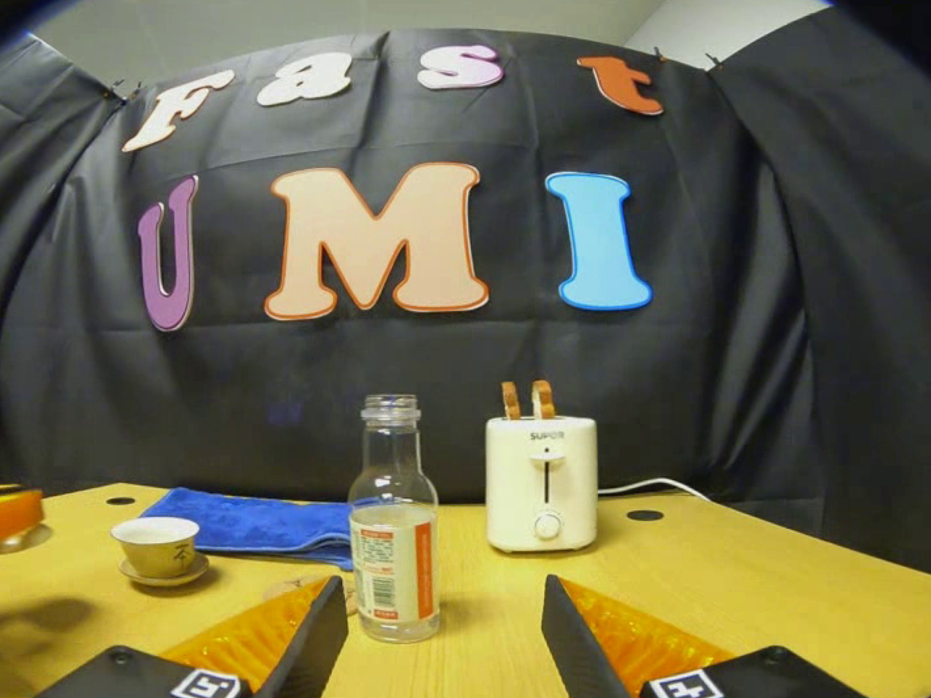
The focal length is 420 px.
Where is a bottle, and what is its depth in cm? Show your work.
Location: (390, 499)
Endpoints: (351, 519), (437, 516)
Apparent size = sqrt((437 - 351)^2 + (519 - 516)^2) = 86 px
Physical size ≈ 5.8 cm
Depth = focal length * physical size / apparent size = 420 * 5.8 / 86 = 28.3 cm
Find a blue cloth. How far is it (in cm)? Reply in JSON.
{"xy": [249, 525], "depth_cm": 44.5}
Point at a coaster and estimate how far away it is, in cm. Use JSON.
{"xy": [203, 560], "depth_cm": 33.7}
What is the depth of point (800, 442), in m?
0.619
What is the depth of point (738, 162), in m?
0.625
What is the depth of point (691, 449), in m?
0.668
